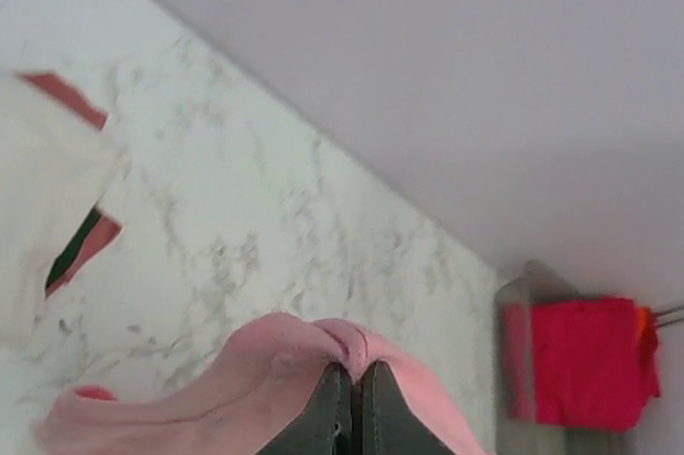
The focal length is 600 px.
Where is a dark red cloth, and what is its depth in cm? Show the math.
Position in the image: (593, 348)
Edges: (593, 301), (598, 429)
Size in the image = sqrt((598 - 593)**2 + (429 - 301)**2) = 128 px
Real size ~ 21.7 cm
Depth = focal length * real size / size in the image = 600 * 21.7 / 128 = 101.7 cm
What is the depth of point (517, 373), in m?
0.95
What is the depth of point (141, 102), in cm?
64.8
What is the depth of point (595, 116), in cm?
75.0
